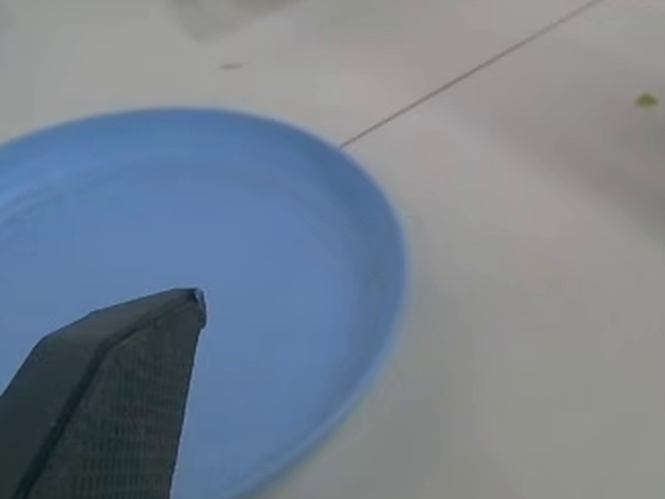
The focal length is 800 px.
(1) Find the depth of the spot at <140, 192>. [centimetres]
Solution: Around 33.2 cm.
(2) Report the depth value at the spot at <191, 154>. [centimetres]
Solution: Around 34.3 cm.
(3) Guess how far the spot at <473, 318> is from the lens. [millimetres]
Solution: Around 271 mm.
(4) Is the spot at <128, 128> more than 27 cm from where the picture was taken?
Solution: Yep.
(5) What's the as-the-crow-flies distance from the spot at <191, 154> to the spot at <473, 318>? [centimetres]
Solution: Around 14.5 cm.
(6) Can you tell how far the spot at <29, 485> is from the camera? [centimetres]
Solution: Around 6.3 cm.
